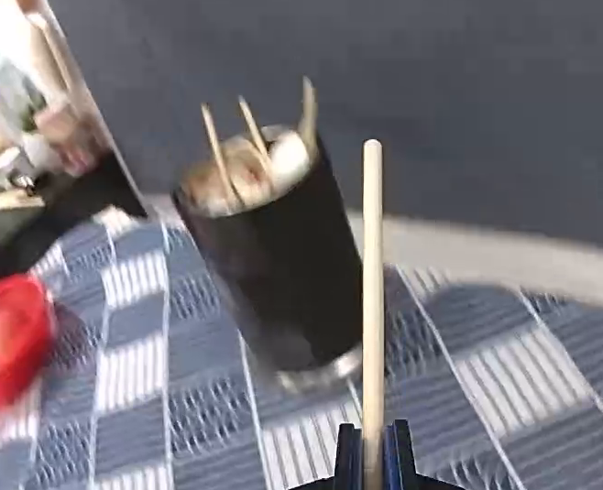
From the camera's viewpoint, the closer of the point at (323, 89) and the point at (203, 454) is the point at (203, 454).
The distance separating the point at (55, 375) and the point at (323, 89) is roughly 374 mm.
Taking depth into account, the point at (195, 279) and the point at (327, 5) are 297 mm apart.
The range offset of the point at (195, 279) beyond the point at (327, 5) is 150 mm.
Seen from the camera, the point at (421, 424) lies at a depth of 349 mm.
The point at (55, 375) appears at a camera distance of 516 mm.
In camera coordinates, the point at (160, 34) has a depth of 561 mm.
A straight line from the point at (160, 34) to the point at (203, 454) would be 421 mm long.
